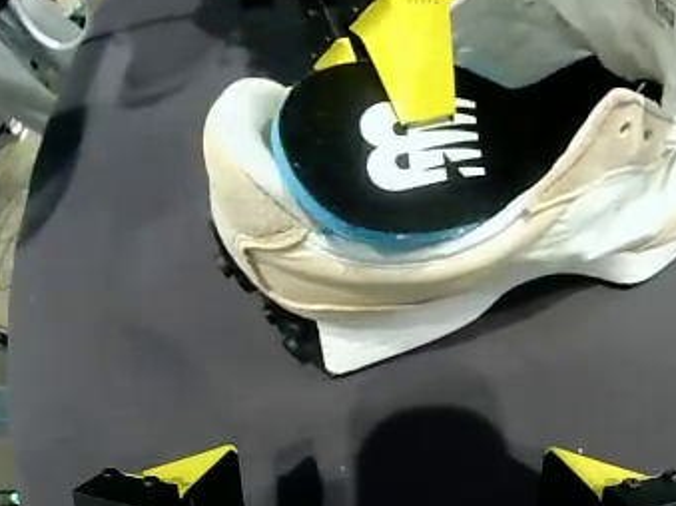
Input: Identify the one closer to the camera: pixel [138, 246] or pixel [328, 461].
Output: pixel [328, 461]
Input: Depth difference? pixel [110, 423] vs. pixel [244, 130].
Output: 101 mm
Input: whats closer to the camera pixel [194, 4] or pixel [511, 349]
Output: pixel [511, 349]
Input: Report the point-to-point distance between pixel [328, 461] and pixel [415, 449].
Output: 41 mm
Input: How far is pixel [415, 449] from where the picture was taken?
Output: 168 mm
